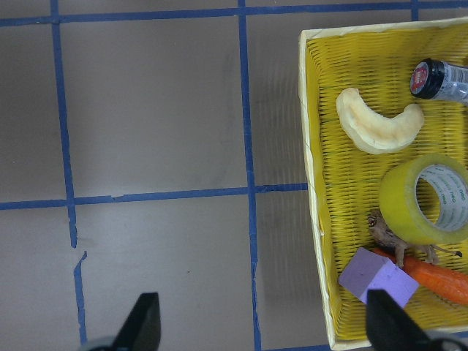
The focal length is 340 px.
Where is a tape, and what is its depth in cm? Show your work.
Pixel: (398, 206)
Edges: (423, 155), (423, 246)
Apparent size = 246 − 155 = 91 px
Actual size ≈ 11.0 cm
Distance from the camera = focal length × actual size / apparent size = 340 × 11.0 / 91 = 41.1 cm
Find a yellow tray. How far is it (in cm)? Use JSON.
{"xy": [316, 183], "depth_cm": 40.5}
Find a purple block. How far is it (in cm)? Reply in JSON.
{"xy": [378, 276], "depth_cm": 40.5}
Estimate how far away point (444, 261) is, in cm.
47.2
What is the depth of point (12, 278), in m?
0.458
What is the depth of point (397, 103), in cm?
45.3
